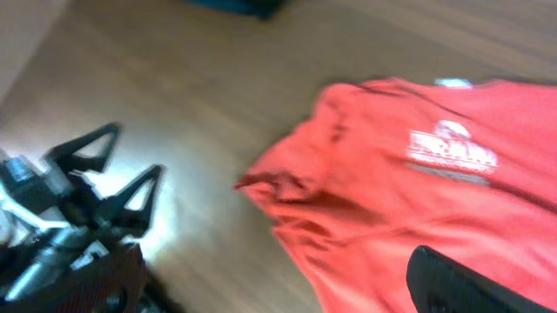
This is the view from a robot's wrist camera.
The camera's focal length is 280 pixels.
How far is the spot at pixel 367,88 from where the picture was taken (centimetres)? 44.7
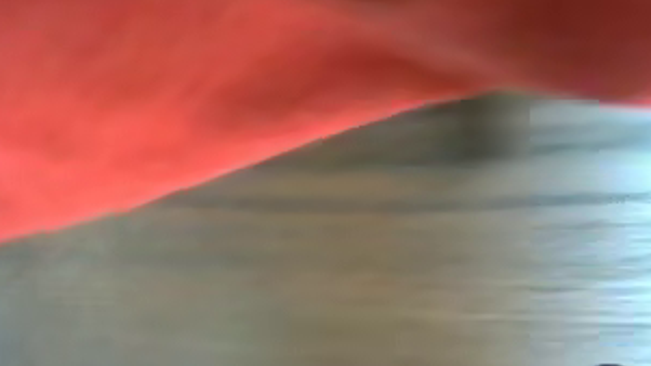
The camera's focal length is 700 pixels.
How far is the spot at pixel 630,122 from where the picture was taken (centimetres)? 10.7
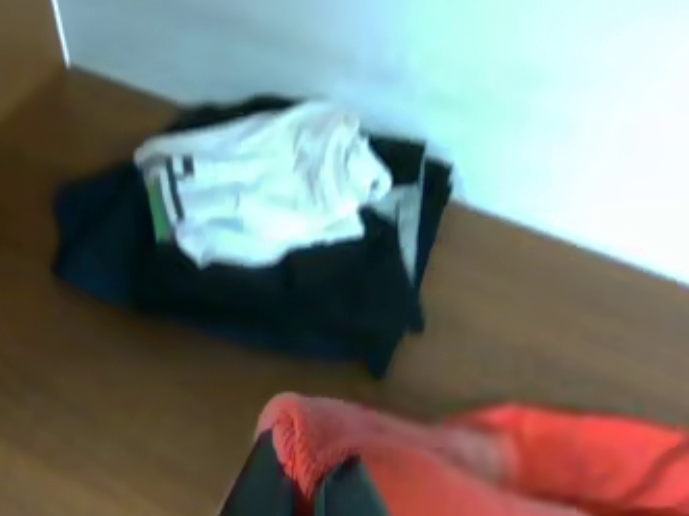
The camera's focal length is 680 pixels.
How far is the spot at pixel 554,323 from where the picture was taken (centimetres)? 65.6
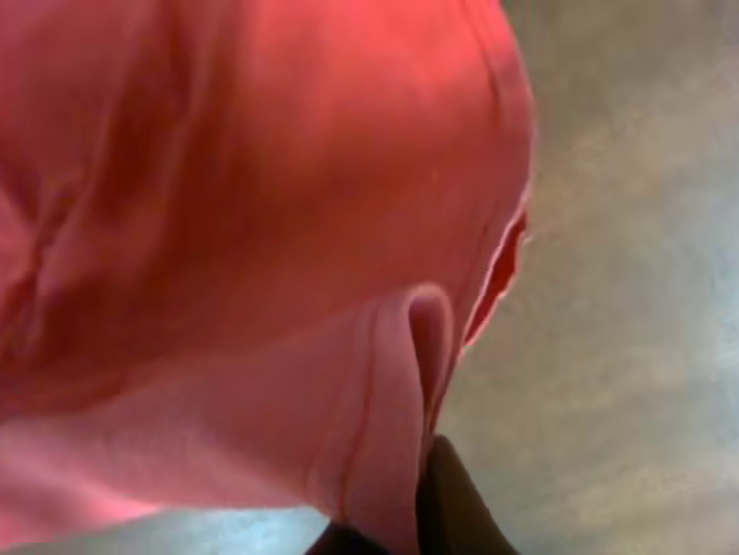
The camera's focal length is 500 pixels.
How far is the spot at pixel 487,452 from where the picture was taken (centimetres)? 26.6
